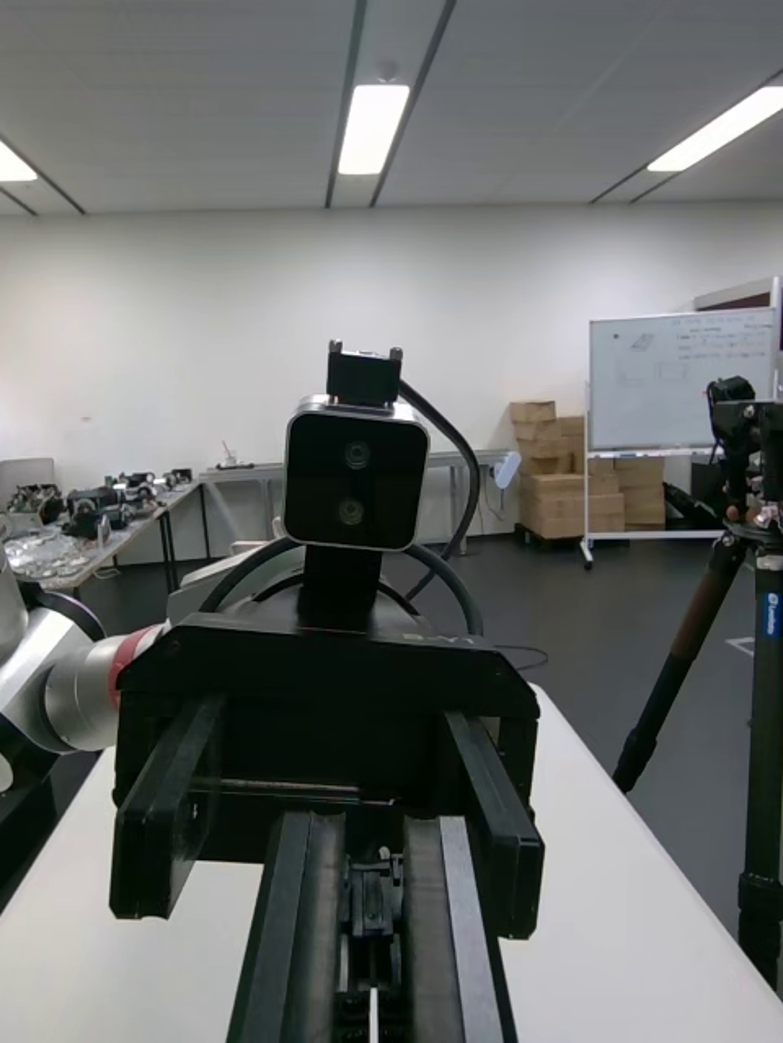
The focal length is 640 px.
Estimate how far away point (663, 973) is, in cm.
57.0
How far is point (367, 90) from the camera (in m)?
3.199
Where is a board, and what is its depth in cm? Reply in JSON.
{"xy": [656, 382], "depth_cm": 438.8}
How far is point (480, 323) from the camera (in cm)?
499.7
